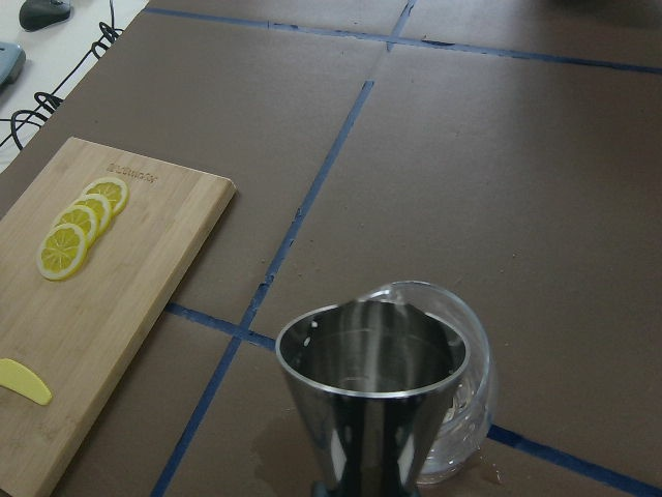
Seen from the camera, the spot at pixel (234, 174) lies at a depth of 0.523m.
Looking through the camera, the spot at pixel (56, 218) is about 0.507m away.
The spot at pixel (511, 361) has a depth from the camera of 0.372m.
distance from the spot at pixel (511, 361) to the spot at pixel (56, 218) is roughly 0.466m
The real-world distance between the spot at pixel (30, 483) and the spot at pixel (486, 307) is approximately 0.395m.
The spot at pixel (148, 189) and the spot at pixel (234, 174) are 0.092m apart.
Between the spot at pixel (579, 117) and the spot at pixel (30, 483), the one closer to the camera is the spot at pixel (30, 483).
